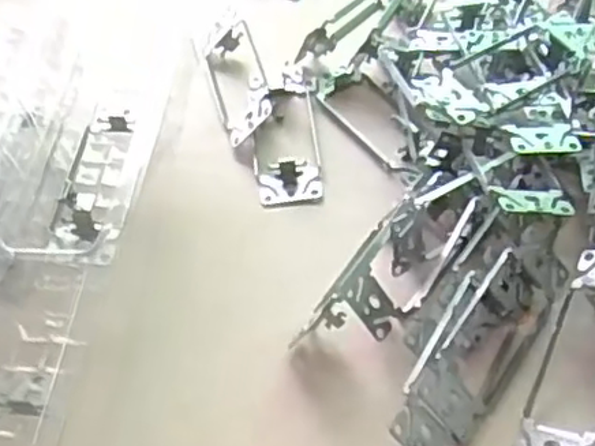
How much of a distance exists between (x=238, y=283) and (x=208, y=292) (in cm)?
1.6

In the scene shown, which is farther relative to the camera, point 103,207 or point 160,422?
point 103,207

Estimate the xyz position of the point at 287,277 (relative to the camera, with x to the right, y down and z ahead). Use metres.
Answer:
(-0.005, 0.027, 0.401)

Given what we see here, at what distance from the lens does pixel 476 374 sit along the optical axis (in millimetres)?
360

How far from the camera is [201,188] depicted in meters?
0.431

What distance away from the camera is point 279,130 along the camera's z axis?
0.467 m

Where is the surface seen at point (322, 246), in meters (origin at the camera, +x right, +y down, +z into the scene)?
(0.013, 0.012, 0.413)

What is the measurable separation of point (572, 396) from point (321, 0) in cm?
31.6

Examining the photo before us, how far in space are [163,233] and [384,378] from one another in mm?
134

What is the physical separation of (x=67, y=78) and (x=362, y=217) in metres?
0.177

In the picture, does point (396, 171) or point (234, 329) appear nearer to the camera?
point (234, 329)

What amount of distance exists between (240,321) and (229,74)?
18.2 centimetres

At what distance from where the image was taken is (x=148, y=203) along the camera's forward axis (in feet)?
1.364

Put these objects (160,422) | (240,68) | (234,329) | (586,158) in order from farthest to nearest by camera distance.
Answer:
(240,68) → (586,158) → (234,329) → (160,422)

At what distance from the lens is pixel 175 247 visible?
1.324 feet

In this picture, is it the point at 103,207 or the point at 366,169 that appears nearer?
the point at 103,207

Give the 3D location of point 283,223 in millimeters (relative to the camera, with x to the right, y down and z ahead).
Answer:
(-8, 0, 423)

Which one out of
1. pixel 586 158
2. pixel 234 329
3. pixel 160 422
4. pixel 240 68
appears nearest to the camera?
pixel 160 422

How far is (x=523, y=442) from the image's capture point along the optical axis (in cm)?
33.7

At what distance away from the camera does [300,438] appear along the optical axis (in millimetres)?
346

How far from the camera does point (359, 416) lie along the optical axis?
0.350 metres

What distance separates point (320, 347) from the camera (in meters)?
0.376

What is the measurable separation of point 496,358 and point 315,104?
0.187 meters
